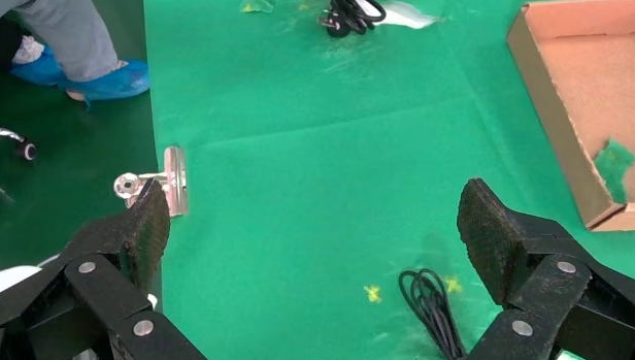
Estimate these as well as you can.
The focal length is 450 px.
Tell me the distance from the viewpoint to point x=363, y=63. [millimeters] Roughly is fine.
512 mm.
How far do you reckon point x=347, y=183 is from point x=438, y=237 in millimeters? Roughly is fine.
96 mm.
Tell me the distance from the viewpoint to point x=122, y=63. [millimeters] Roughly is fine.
1314 mm.
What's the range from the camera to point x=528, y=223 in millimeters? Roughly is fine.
122 mm.
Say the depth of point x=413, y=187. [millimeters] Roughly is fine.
439 mm.
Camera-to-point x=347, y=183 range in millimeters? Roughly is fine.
438 mm.
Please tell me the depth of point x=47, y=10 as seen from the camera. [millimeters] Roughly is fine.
1002 mm.
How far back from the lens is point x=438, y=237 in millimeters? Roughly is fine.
415 mm.
